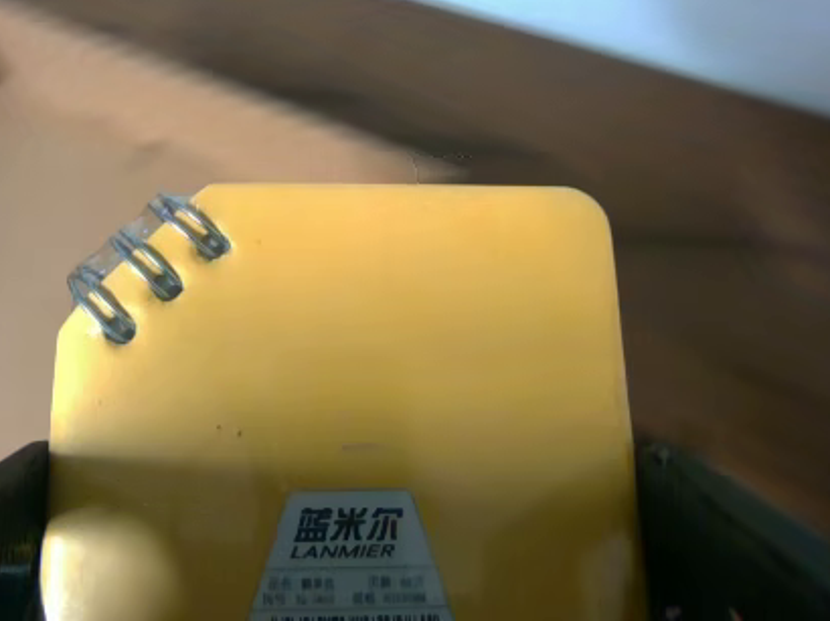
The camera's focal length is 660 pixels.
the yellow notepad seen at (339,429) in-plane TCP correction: 1 millimeter right, then 16 millimeters up
